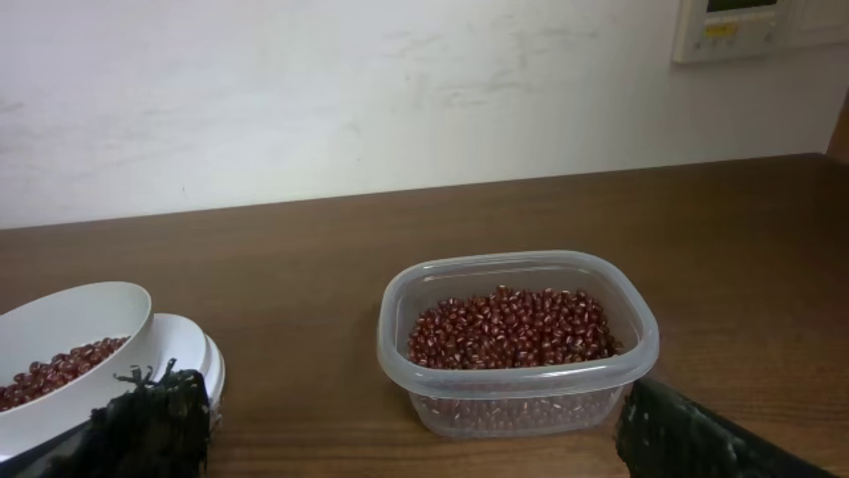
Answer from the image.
Check whether the width of the bowl seen at [552, 398] is under 30 cm. yes
